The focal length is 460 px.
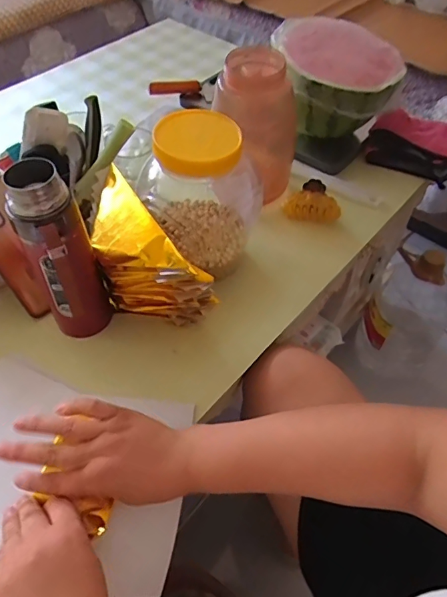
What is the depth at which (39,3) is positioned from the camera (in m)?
1.309

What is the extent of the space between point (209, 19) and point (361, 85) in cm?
91.5

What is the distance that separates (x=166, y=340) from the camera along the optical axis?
0.561m

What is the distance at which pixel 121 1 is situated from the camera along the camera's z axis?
147.0 cm

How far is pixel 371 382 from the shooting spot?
3.672 feet

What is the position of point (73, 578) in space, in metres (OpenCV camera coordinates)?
(-0.113, 0.209, 0.343)

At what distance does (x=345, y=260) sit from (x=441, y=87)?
712mm

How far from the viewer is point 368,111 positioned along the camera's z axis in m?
0.686

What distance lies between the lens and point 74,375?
550 millimetres

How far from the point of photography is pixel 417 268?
0.853 metres

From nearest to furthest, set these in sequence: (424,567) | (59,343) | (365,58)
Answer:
(424,567)
(59,343)
(365,58)

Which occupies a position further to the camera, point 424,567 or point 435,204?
point 435,204

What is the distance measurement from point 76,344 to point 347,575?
0.403 metres

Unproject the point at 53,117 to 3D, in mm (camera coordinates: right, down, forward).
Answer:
(-201, -214, 542)

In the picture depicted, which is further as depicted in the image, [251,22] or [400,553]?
[251,22]

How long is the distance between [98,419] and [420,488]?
273 mm

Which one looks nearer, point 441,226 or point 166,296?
point 166,296

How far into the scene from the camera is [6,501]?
43.7 centimetres

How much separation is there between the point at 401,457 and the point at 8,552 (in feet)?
1.049

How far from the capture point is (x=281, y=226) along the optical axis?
0.672m

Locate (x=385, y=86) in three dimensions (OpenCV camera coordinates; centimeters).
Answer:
(23.6, -30.9, 66.8)

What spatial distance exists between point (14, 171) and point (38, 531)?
0.304 metres

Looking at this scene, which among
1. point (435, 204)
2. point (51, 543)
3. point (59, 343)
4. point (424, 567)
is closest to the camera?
point (51, 543)
